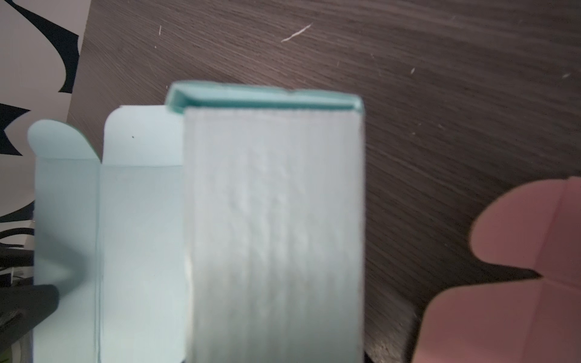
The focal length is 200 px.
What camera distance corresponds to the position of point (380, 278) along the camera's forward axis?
117mm

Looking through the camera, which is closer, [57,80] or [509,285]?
[509,285]

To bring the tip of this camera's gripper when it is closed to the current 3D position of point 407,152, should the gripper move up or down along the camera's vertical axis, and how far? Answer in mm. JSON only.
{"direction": "up", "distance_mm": 67}

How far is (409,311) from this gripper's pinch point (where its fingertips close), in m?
0.07

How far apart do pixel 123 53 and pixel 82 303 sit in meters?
0.30

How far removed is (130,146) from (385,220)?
0.17 m

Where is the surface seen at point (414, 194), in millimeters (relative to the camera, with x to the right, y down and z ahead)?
(74, 6, 109)

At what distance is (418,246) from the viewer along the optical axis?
4.25 inches

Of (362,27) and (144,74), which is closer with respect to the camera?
(362,27)

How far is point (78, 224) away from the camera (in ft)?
0.47

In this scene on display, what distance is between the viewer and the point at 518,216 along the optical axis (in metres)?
0.08

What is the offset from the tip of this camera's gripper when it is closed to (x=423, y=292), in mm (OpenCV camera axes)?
(78, 3, 12)

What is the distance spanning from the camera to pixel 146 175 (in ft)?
0.48

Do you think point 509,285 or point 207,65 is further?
point 207,65

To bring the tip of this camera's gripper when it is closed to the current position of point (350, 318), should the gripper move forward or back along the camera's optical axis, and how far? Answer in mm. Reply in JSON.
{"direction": "back", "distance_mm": 47}

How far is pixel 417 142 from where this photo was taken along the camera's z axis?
0.359 ft

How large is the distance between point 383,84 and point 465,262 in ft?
0.32

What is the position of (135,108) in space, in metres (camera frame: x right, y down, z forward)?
(-0.090, -0.045, 0.130)

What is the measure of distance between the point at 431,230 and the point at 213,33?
0.743ft

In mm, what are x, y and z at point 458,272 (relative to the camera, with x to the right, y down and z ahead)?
(89, 41, 100)

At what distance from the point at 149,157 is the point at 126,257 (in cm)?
6.9

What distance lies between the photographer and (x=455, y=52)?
4.02 inches

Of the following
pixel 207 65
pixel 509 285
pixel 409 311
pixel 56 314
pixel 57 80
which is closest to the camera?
pixel 509 285

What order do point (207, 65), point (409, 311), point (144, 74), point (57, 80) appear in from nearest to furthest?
point (409, 311), point (207, 65), point (144, 74), point (57, 80)

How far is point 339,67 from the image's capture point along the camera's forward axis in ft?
0.43

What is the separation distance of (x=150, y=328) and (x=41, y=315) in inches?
2.52

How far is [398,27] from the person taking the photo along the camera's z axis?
11.5 cm
